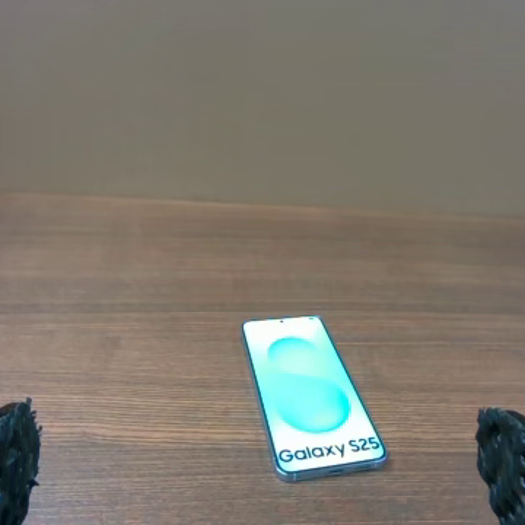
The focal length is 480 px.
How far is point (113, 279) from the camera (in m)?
0.438
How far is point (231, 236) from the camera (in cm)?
52.7
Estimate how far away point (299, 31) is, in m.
0.516
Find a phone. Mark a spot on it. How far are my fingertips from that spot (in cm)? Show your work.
Where the fingertips would meet: at (263, 431), depth ≈ 9.5 cm
Phone: at (327, 444), depth ≈ 28.8 cm
Ahead = object depth - fingertip depth = 28.8 - 9.5 = 19.3 cm
Right of the fingertips ≈ 3.7 cm
Down from the fingertips ≈ 7.6 cm
Distance = sqrt(ahead^2 + right^2 + down^2) = sqrt(19.3^2 + 3.7^2 + 7.6^2) = 21.1 cm
